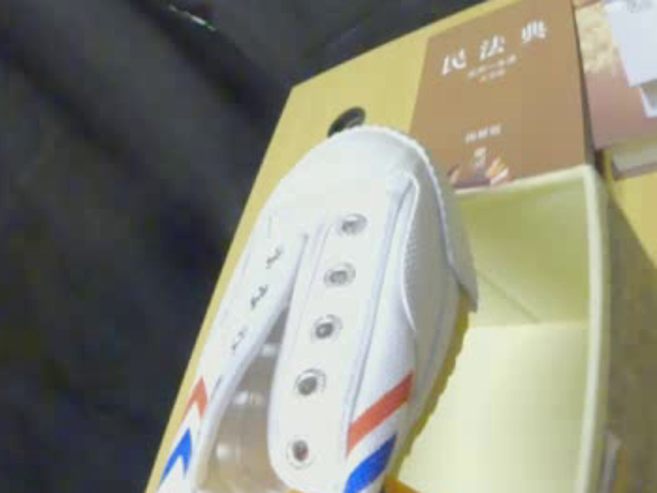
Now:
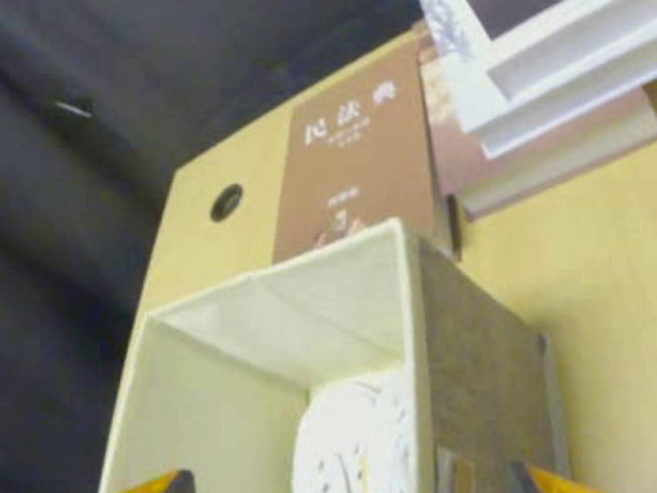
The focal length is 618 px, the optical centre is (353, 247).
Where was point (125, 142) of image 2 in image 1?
[242, 53]
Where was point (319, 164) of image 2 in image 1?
[456, 97]
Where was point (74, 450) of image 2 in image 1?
[150, 362]
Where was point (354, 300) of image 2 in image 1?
[509, 249]
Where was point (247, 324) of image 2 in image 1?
hidden
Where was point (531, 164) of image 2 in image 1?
out of view
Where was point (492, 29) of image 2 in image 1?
out of view
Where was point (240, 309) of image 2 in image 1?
hidden
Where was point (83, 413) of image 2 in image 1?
[164, 328]
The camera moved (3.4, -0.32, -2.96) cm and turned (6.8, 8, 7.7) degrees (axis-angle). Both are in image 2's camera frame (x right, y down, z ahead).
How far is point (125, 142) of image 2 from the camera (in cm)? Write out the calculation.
Same point in image 1: (242, 53)
Lens distortion: too large to triangulate
Depth ~ 97.5 cm
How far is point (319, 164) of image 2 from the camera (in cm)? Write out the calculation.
Same point in image 1: (456, 97)
Lens distortion: too large to triangulate
Depth ~ 58.2 cm
